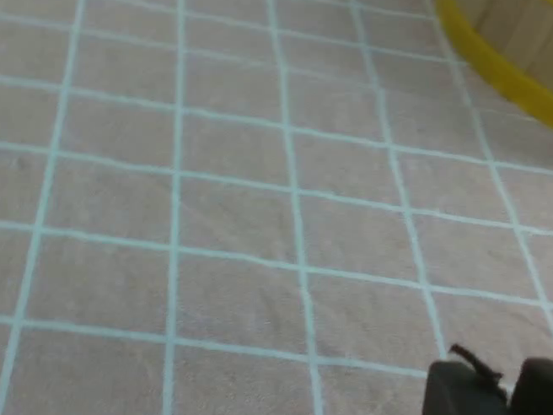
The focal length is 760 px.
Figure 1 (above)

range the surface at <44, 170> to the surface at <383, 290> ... 134 mm
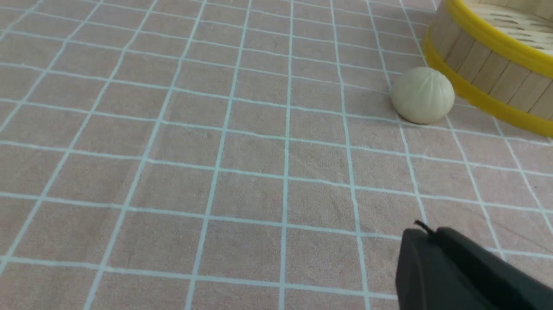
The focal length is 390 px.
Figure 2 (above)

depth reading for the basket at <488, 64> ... 349 mm
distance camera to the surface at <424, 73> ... 331 mm
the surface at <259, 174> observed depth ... 271 mm
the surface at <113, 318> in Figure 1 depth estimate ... 242 mm
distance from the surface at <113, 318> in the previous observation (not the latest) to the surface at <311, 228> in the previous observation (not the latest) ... 91 mm
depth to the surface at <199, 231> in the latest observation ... 233 mm
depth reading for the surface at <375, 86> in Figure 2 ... 368 mm
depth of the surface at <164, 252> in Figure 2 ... 220 mm
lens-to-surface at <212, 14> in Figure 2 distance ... 414 mm
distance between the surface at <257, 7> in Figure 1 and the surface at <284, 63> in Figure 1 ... 50 mm
